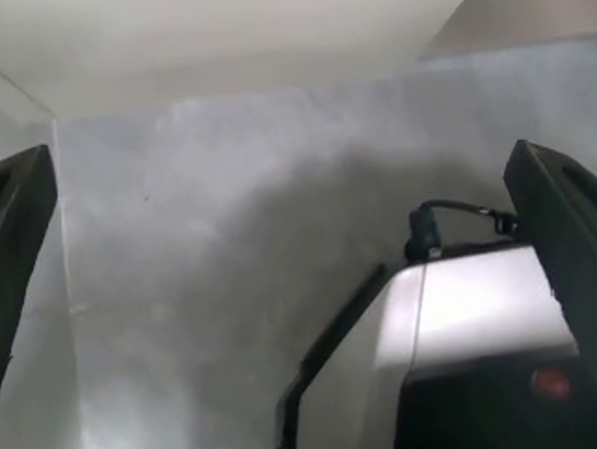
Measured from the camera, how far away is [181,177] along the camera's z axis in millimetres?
759

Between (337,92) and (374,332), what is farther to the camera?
(337,92)

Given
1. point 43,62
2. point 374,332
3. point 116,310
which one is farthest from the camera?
point 116,310

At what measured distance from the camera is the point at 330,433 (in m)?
0.52

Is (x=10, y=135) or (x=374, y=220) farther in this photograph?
(x=374, y=220)

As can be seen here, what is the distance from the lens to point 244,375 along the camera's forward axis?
760mm

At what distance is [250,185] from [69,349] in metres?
0.30

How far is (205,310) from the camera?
2.490ft

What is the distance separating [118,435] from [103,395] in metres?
0.05

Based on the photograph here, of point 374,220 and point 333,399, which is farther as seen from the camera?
point 374,220

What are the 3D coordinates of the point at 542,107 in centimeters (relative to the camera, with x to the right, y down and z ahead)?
(31.2, -15.3, 81.6)

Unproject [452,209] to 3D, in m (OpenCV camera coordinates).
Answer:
(0.189, -0.020, 0.788)

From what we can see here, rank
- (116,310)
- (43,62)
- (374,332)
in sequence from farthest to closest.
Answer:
(116,310) > (374,332) > (43,62)

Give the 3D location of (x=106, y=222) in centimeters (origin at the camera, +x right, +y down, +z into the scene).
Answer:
(-24.1, -0.3, 74.4)

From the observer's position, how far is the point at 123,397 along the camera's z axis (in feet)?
2.43

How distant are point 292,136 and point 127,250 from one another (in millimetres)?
253

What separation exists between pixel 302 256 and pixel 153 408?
262 mm

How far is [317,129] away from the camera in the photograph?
2.571ft

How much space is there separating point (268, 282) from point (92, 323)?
0.22 meters

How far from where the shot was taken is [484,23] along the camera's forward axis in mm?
656

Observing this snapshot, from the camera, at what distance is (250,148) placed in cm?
77.2

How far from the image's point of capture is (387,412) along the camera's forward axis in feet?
1.70

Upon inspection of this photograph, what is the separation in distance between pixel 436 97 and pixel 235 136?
26.5cm
